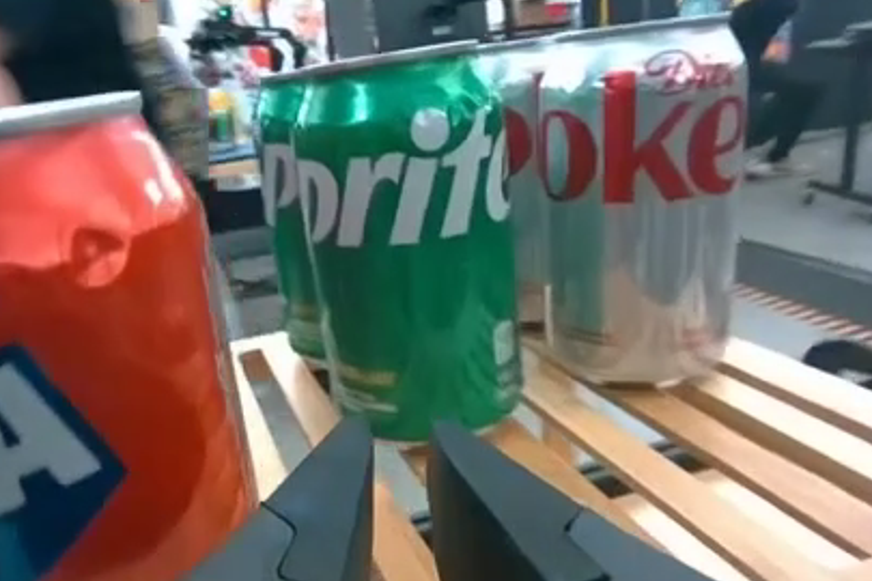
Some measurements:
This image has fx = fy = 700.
Query: If someone named the wrong side of the Sprite can at pixel (399,138) for the Coke can at pixel (642,84) from the camera's view, which side would a correction say: right or left?
Result: right
Query: Using only one horizontal arrow key, which one, left or right, walks a crosshair from the Sprite can at pixel (399,138) onto the Coke can at pixel (642,84)?
Result: right
